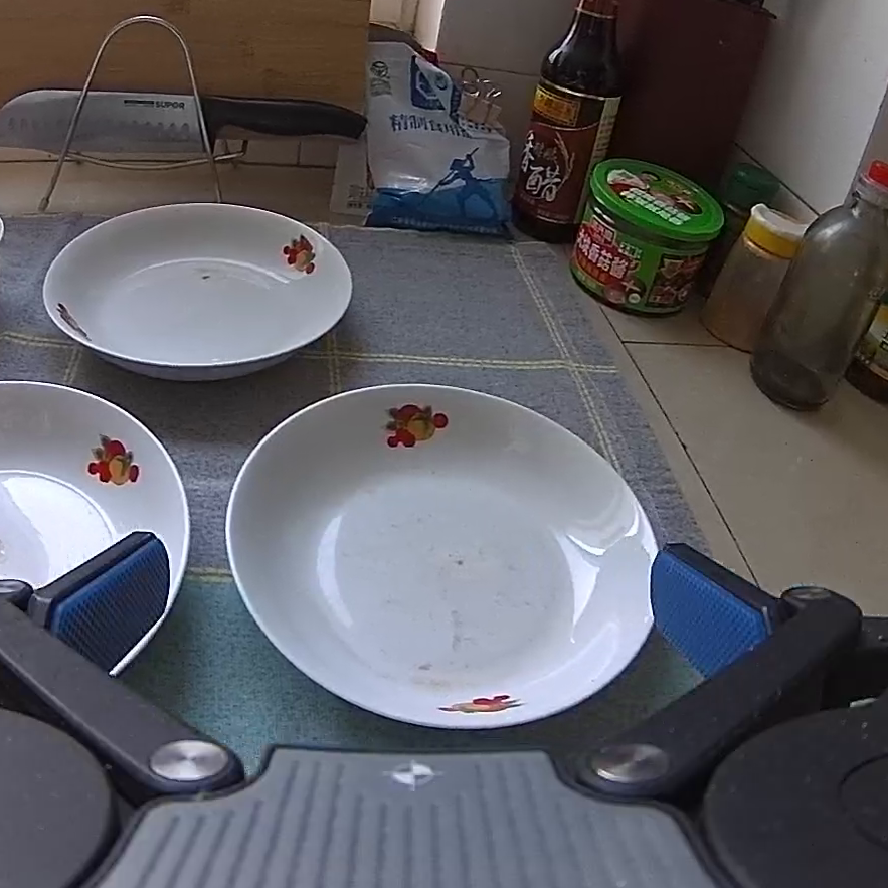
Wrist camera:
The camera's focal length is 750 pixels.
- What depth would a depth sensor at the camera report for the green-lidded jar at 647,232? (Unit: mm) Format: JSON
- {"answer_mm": 497}
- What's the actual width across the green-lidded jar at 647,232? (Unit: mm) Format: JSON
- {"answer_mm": 94}
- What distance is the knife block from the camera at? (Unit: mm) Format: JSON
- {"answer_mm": 519}
